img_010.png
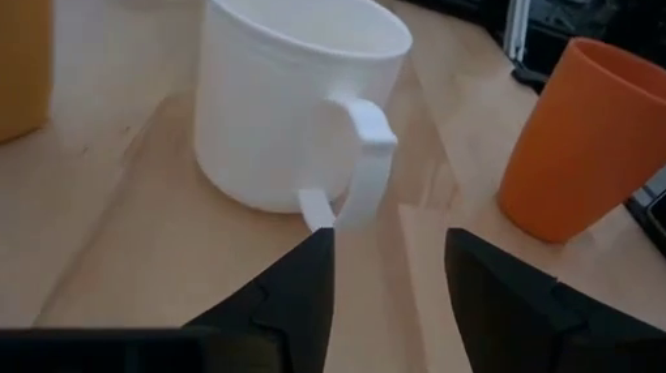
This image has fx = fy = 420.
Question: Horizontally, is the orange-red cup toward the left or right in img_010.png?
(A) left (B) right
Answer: (B)

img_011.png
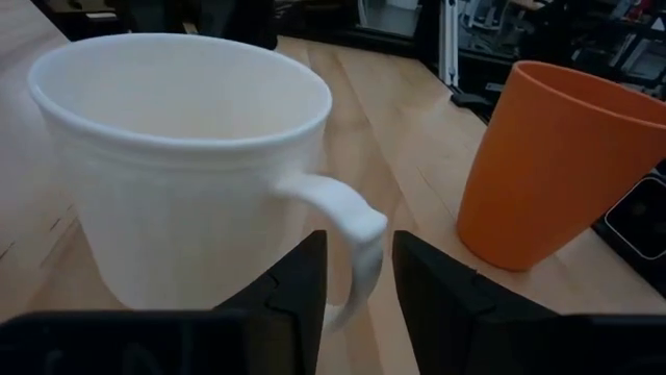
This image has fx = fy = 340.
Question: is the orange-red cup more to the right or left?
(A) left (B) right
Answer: (B)

